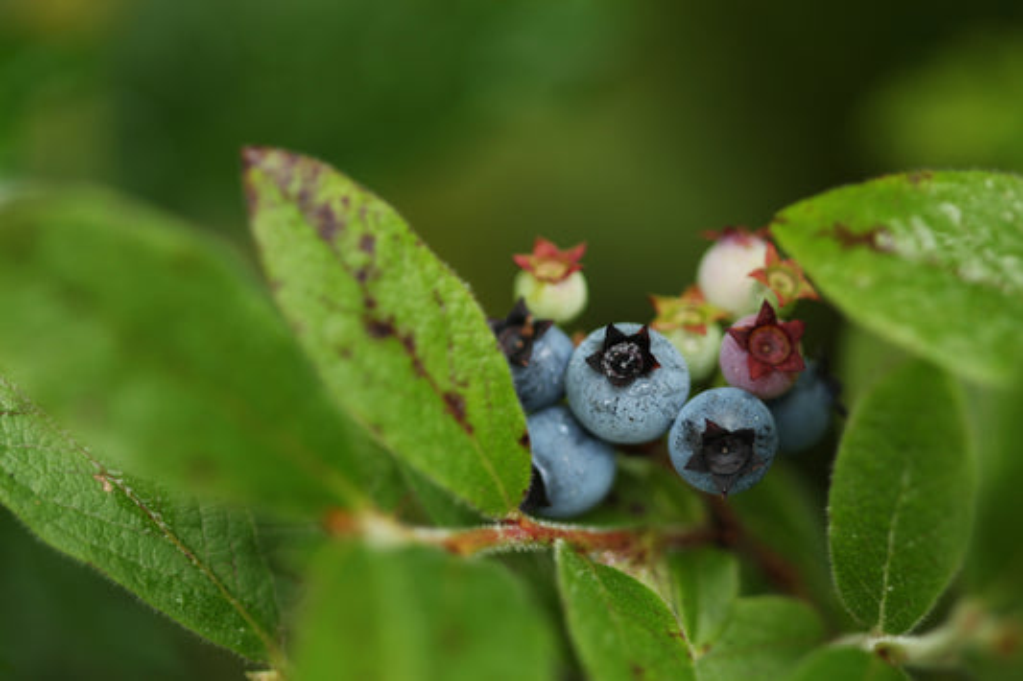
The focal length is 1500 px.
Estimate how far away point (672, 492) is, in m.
0.122
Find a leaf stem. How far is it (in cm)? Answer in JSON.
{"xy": [521, 538], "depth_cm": 10.2}
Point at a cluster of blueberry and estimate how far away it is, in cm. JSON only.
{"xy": [661, 375], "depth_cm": 10.7}
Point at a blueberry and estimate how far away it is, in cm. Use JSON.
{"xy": [626, 384], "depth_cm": 10.6}
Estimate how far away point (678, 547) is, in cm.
11.7
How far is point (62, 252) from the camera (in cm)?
8.1
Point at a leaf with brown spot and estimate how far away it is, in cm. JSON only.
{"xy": [390, 328], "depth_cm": 9.4}
